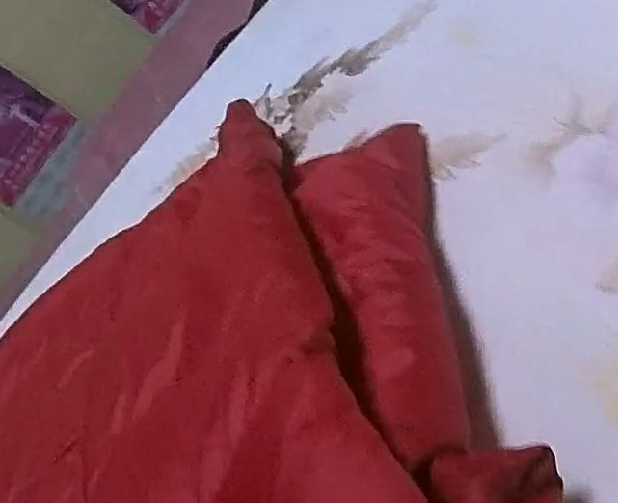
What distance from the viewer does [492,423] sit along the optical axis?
0.176 metres

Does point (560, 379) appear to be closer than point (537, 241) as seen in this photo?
Yes

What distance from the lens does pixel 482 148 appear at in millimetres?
240

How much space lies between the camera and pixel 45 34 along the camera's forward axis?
7.221ft

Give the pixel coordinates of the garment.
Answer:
(218, 389)

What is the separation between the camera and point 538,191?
0.690 ft

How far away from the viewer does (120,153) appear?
1.612 meters

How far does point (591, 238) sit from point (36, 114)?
2381 mm

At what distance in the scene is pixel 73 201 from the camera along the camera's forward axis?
171.7 centimetres

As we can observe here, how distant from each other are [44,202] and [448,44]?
2355 mm

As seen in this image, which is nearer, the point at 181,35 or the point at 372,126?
the point at 372,126

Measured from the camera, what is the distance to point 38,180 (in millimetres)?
2392

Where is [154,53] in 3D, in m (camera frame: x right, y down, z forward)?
(-0.414, -0.548, 1.895)

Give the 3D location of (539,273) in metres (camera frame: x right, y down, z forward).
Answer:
(0.064, 0.005, 0.193)

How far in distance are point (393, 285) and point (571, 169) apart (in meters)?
0.067

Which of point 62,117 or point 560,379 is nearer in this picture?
point 560,379

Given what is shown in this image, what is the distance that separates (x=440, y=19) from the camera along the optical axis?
0.309 metres
